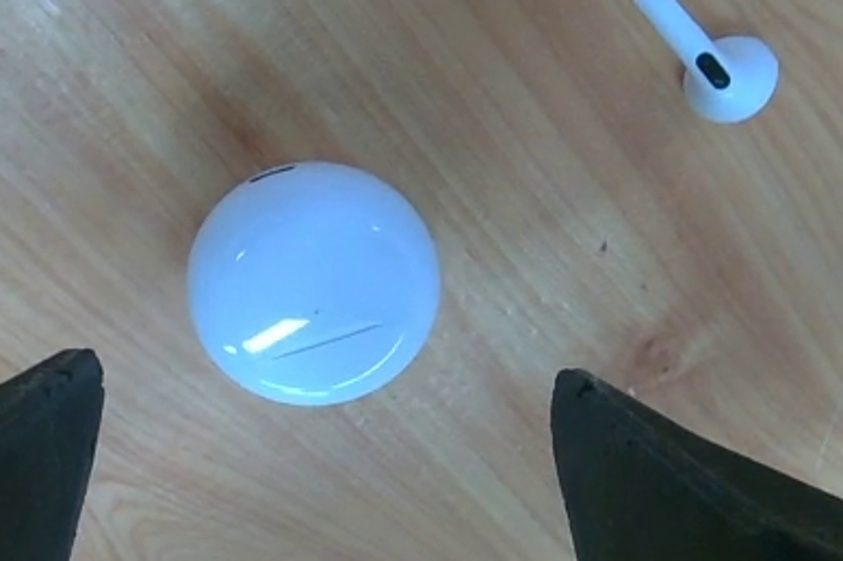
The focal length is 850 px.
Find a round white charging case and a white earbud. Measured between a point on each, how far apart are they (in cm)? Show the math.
Round white charging case: at (313, 261), depth ≈ 15.5 cm
White earbud: at (731, 74), depth ≈ 15.3 cm
Difference in the image plane ≈ 8.3 cm
Depth difference = 15.5 − 15.3 = 0.2 cm
Total distance = √(difference in the image plane² + depth difference²) = √(8.3² + 0.2²) = 8.3 cm
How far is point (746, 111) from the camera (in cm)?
15.9
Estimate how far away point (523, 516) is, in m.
0.209
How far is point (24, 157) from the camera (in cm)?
16.5
